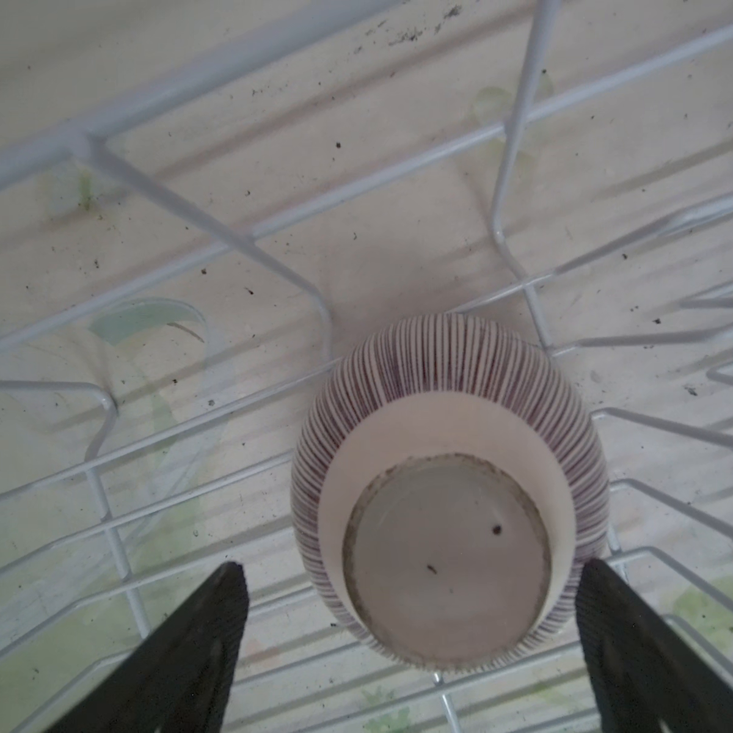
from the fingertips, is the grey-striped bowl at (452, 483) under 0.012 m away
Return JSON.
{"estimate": false}
